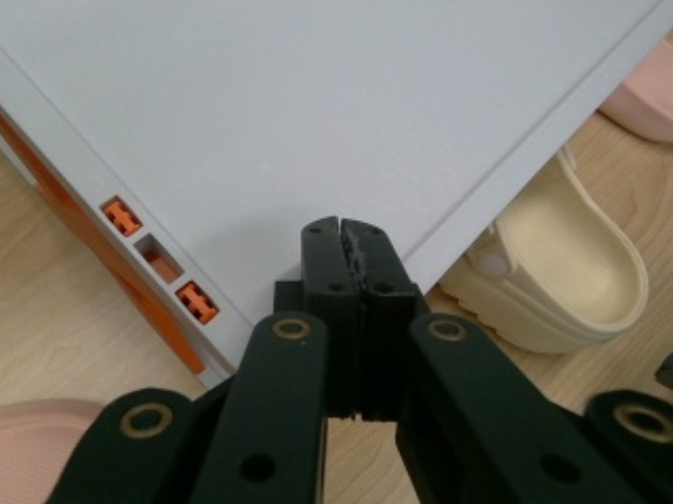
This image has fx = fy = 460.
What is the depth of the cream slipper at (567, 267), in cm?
27.1
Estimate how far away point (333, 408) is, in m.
0.081
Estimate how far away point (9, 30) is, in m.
0.115
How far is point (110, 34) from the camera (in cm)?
12.1
